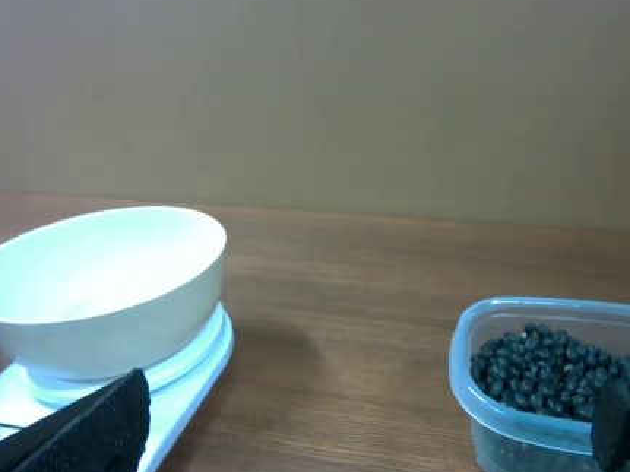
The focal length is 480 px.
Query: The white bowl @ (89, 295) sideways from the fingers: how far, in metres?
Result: 0.240 m left
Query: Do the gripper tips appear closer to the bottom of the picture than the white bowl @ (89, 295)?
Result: Yes
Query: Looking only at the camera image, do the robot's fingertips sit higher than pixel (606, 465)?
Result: Yes
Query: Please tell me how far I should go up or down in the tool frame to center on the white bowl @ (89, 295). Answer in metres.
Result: 0.140 m down
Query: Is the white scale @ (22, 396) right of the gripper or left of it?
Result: Left
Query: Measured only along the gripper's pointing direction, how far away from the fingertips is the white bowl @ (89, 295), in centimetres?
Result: About 25.6 cm
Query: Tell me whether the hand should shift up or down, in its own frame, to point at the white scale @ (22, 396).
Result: Down
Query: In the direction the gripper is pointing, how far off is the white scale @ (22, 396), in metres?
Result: About 0.167 m
